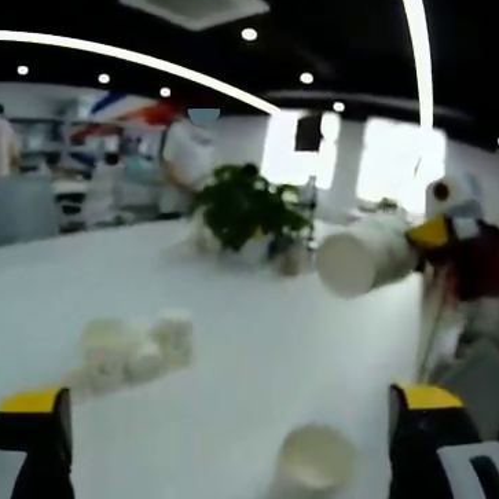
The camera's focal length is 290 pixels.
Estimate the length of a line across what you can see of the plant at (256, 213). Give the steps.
Actual size ≈ 30.3 cm
Opposite edges: (224, 165), (276, 243)
Size in pixels = √((276 - 224)² + (243 - 165)²) = 94 px
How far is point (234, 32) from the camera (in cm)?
280.4
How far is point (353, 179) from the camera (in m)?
4.876
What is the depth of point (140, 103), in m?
5.148
